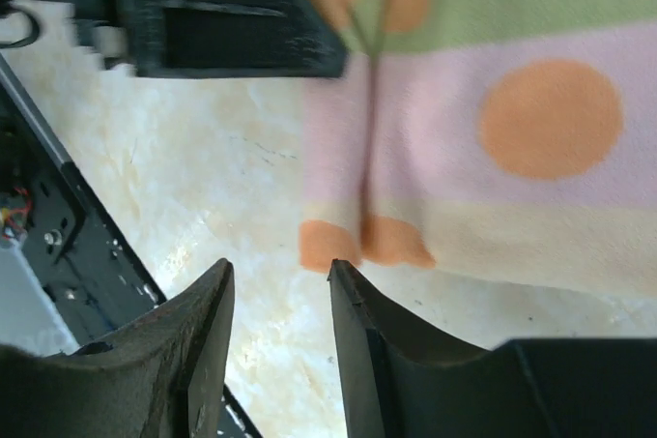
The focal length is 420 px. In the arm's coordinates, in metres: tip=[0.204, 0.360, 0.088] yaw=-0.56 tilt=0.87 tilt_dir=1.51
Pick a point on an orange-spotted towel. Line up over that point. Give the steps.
Orange-spotted towel: at (504, 150)
Spot straight below the gripper: (344, 238)
Offset right in the picture ≈ 0.066 m
Offset up in the picture ≈ 0.041 m
Picture right, in the arm's axes = (cos(yaw), sin(yaw)) = (cos(-0.56), sin(-0.56)) = (0.847, -0.531)
Picture up, in the arm's axes = (-sin(yaw), cos(yaw)) = (0.531, 0.847)
Move = offset right × picture right + offset up × picture up = 0.066 × (0.847, -0.531) + 0.041 × (0.531, 0.847) = (0.078, 0.000) m
Target = tip + move = (0.204, 0.360) + (0.078, 0.000) = (0.282, 0.360) m
Length of the move = √(0.078² + 0.000²) = 0.078 m
Lined up before moving (within 0.02 m)? 0.078 ≥ 0.02, so no
